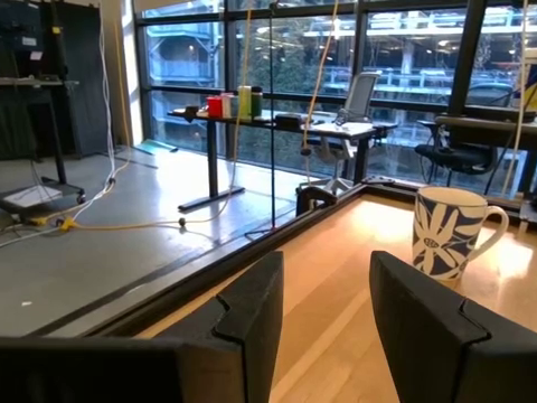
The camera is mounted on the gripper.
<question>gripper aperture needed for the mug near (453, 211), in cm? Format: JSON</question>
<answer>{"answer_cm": 11.4}</answer>
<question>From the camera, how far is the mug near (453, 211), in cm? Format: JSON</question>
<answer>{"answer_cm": 43.7}</answer>
